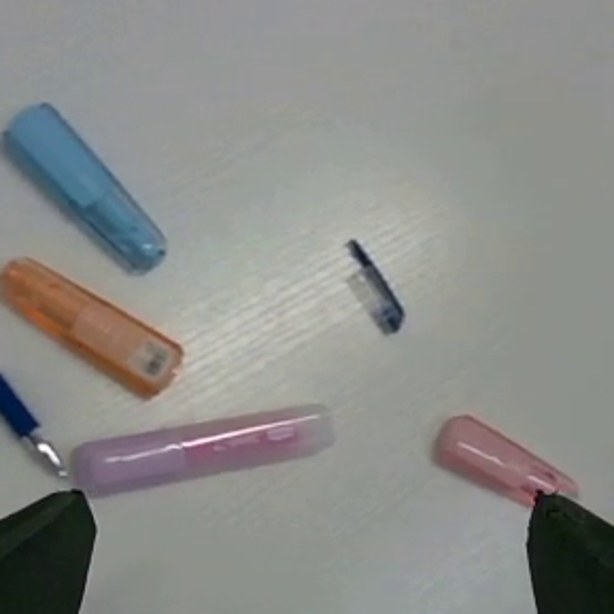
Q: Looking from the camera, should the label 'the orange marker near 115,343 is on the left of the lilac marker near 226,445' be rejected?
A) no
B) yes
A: A
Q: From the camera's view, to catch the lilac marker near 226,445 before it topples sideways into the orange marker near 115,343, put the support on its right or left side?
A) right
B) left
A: B
